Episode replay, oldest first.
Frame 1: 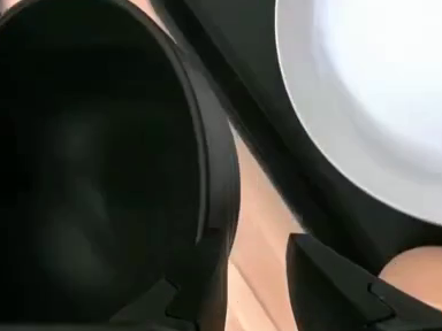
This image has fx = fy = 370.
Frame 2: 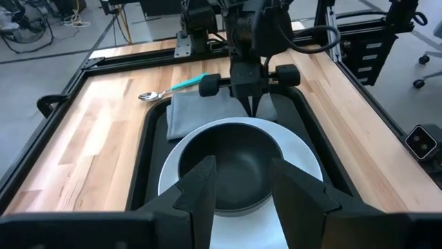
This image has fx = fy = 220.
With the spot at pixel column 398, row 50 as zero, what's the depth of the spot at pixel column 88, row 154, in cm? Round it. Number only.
-195

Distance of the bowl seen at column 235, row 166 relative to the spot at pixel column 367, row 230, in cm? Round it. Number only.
35

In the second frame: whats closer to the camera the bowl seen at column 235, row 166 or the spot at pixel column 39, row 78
bowl seen at column 235, row 166

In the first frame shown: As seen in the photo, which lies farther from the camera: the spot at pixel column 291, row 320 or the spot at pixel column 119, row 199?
spot at pixel column 291, row 320

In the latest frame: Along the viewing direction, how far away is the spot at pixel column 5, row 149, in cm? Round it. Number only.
202

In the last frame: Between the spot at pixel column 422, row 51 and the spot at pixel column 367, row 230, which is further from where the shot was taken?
spot at pixel column 422, row 51

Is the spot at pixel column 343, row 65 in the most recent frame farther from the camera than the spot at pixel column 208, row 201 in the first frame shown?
Yes.

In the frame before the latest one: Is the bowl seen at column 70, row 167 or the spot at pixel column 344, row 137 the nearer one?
bowl seen at column 70, row 167

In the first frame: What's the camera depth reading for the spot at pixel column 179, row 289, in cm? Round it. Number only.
7

